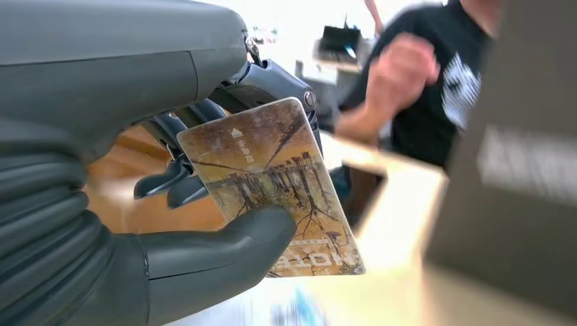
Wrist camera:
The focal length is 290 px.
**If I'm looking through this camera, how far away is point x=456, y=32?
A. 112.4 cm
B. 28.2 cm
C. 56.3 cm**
C. 56.3 cm

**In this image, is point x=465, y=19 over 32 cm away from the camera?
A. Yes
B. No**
A. Yes

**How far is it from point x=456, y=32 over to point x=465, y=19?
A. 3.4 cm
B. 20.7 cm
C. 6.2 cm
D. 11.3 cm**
A. 3.4 cm

